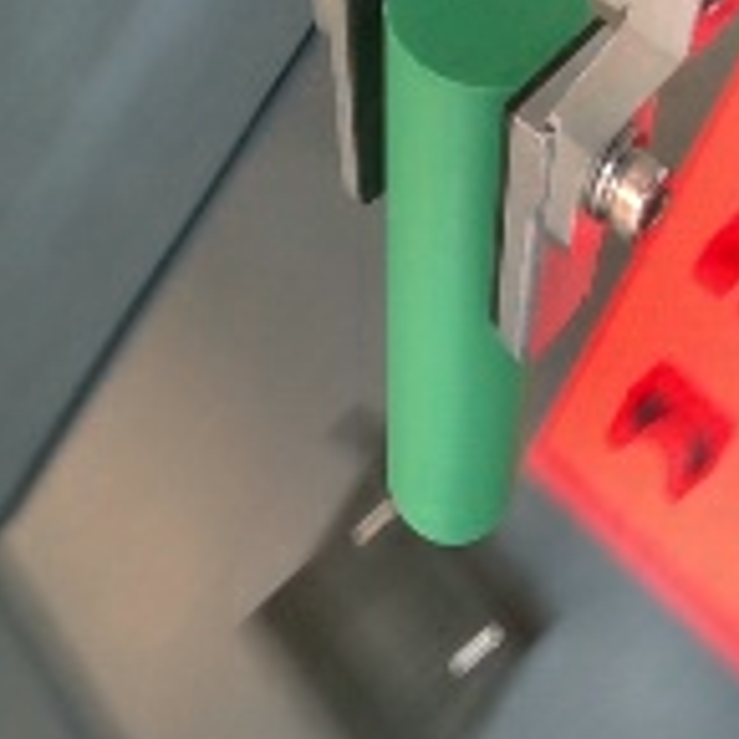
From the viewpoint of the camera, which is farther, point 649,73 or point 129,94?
point 129,94

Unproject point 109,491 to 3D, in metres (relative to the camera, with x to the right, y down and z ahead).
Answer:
(-0.161, 0.057, 0.507)

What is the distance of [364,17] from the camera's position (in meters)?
0.134

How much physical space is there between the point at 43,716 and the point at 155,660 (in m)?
0.070

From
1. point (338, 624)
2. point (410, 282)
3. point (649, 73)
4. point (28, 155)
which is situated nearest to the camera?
point (649, 73)

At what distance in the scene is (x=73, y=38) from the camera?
461mm

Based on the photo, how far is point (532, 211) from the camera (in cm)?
11.6

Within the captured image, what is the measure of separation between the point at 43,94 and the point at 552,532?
13.37 inches

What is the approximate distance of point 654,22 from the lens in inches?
4.09

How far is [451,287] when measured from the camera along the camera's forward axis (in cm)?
14.2

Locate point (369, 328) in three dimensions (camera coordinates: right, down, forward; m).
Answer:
(0.001, -0.018, 0.461)

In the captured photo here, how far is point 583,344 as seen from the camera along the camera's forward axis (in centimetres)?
41.9

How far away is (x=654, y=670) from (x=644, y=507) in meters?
0.078

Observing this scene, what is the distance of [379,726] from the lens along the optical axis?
41.2 cm

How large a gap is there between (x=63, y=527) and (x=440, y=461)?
0.408m

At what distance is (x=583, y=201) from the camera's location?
0.109 metres

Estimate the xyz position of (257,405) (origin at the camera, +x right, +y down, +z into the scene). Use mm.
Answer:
(-66, 16, 479)

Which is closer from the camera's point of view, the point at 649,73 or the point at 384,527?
the point at 649,73

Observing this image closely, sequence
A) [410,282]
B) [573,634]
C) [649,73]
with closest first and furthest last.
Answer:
1. [649,73]
2. [410,282]
3. [573,634]

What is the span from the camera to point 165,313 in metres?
0.507

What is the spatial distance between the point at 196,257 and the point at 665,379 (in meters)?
0.288

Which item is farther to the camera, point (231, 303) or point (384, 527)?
point (231, 303)

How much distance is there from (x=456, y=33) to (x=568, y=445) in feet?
0.880
